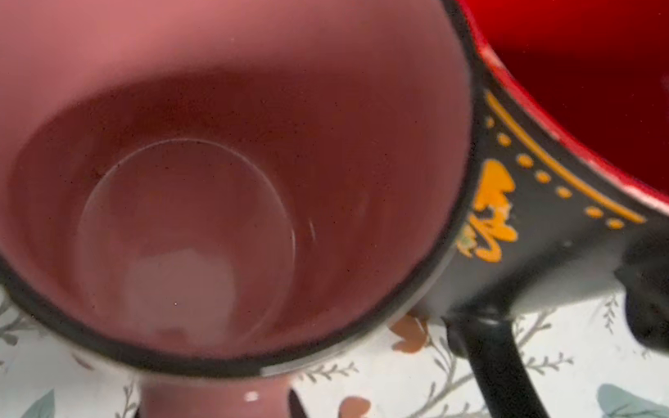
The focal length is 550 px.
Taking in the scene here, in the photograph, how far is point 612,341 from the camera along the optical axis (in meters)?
0.234

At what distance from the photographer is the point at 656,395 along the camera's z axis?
23.3 cm

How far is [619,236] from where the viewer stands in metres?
0.119

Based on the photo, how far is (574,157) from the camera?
10.7 cm

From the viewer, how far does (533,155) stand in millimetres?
112

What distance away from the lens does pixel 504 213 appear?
0.129m

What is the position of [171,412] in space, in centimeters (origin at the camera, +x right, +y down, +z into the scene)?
(-2.1, 2.3, 7.0)

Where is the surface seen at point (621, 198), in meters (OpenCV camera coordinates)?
(0.048, -0.003, 0.109)

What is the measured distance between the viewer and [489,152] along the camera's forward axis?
0.119 m

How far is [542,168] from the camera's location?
11.3 cm

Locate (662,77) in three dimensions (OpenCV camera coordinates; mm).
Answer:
(93, -38, 181)

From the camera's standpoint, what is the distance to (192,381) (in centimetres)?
6.5
